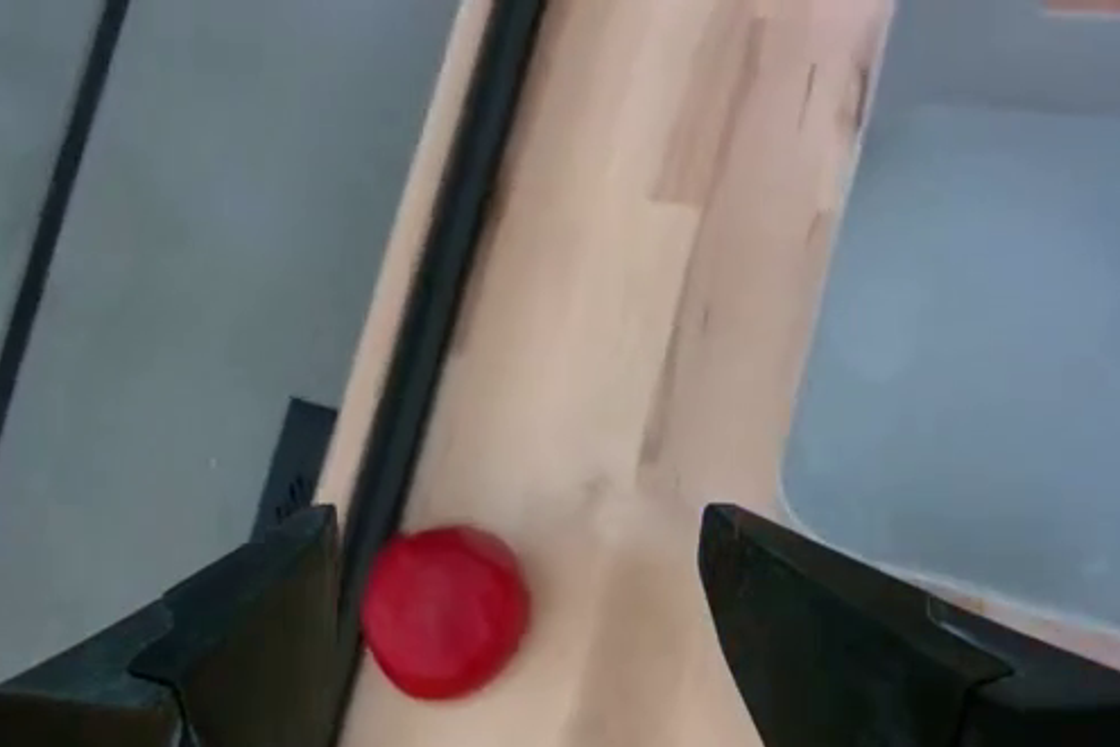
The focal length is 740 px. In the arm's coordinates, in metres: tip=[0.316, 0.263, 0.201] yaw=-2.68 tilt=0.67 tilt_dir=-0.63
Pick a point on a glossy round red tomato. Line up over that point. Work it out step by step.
Glossy round red tomato: at (444, 610)
Where the gripper would land: (650, 573)
Gap right in the picture ≈ -0.066 m
Gap up in the picture ≈ -0.014 m
Picture right, in the arm's axes = (cos(yaw), sin(yaw)) = (cos(-2.68), sin(-2.68)) = (-0.895, -0.445)
Picture up, in the arm's axes = (-sin(yaw), cos(yaw)) = (0.445, -0.895)
Move = gap right × picture right + gap up × picture up = -0.066 × (-0.895, -0.445) + (-0.014) × (0.445, -0.895) = (0.053, 0.042) m
Goal = tip + move = (0.316, 0.263) + (0.053, 0.042) = (0.369, 0.305) m
Length of the move = √(0.053² + 0.042²) = 0.068 m
Lined up before the move (within 0.02 m)? 0.068 ≥ 0.02, so no
